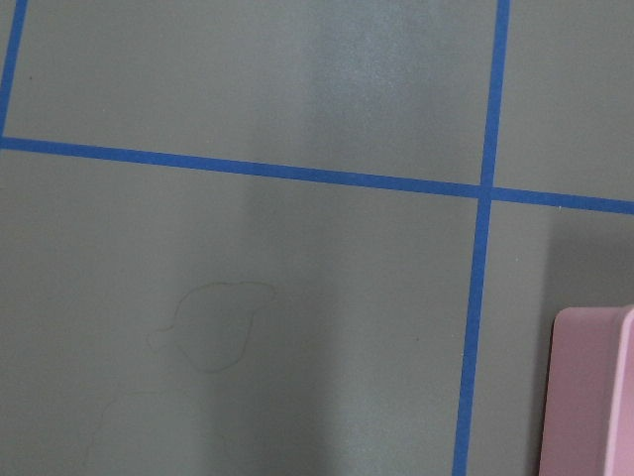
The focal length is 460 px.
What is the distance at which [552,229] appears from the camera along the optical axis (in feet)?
1.148

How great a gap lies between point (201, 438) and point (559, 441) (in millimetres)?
256

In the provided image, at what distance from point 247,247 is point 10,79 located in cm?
24.7

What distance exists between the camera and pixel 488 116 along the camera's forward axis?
359 millimetres

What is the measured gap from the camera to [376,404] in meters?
0.347

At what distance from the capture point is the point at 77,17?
15.09 inches

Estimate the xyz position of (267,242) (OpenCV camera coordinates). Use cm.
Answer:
(-4.0, 0.5, 36.0)

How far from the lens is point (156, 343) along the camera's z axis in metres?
0.358

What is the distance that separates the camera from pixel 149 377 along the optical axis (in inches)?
14.05

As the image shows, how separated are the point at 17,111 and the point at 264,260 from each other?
243 millimetres

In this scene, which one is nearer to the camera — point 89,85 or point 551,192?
point 551,192

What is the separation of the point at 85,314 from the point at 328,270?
196mm

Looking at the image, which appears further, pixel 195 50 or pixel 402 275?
pixel 195 50

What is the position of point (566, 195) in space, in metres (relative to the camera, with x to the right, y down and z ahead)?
(0.190, -0.031, 0.351)

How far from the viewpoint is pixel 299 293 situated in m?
0.356

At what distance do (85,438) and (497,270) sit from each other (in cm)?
34.5

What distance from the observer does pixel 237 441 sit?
35.0 centimetres

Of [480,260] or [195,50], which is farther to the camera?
[195,50]

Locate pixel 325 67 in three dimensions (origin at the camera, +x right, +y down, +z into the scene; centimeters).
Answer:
(0.6, -13.6, 36.9)

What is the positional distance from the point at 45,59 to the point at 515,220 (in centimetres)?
40.5

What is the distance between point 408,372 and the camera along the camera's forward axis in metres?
0.347
